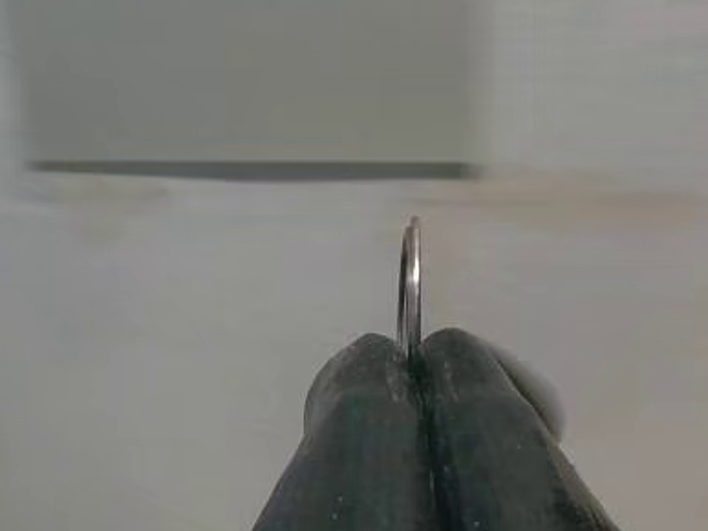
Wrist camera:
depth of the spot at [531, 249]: 16.0 inches
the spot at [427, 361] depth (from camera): 3.4 inches
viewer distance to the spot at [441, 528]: 2.5 inches
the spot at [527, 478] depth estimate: 2.5 inches
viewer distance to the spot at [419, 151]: 15.9 inches
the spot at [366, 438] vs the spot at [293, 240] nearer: The spot at [366, 438]
